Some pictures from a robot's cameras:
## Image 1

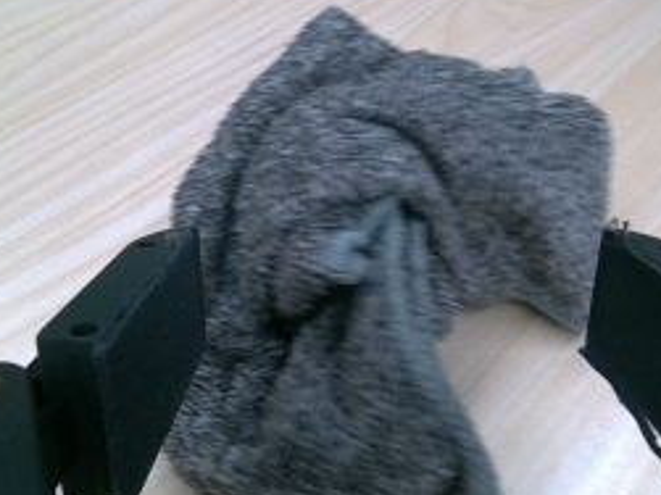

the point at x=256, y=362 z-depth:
14.9 centimetres
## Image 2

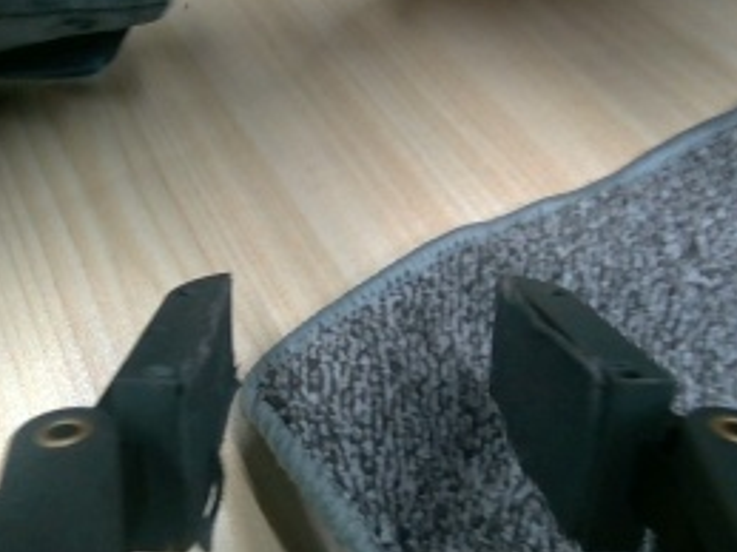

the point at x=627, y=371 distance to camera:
7.2 centimetres
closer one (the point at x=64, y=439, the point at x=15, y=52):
The point at x=64, y=439
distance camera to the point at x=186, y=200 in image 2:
13.8 centimetres
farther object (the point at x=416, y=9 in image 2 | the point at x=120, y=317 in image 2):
The point at x=416, y=9 in image 2
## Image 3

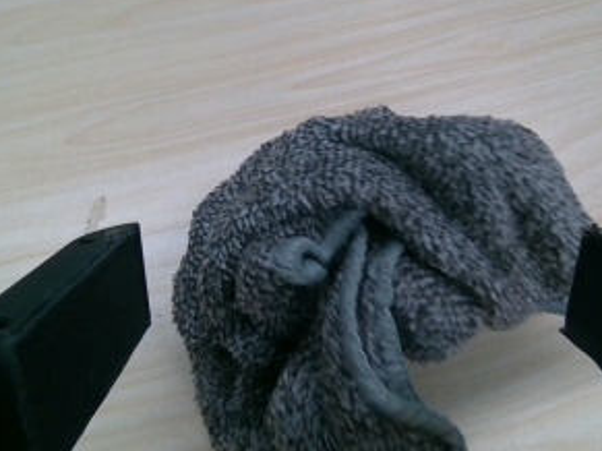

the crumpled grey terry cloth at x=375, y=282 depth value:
9.3 centimetres
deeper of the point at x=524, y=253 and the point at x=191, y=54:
The point at x=191, y=54
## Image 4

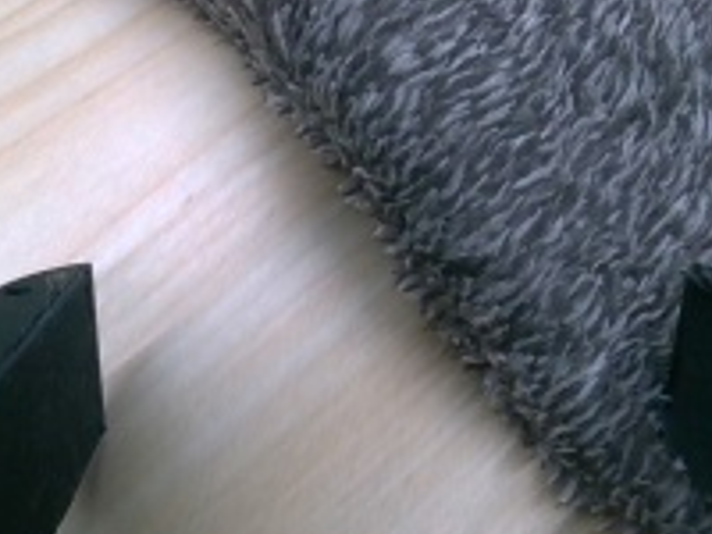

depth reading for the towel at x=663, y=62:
10.6 centimetres
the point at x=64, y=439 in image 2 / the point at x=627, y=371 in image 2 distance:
6.2 centimetres
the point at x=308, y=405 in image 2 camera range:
11.8 centimetres
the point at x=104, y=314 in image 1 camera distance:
7.3 centimetres
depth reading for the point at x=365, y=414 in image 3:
8.4 centimetres
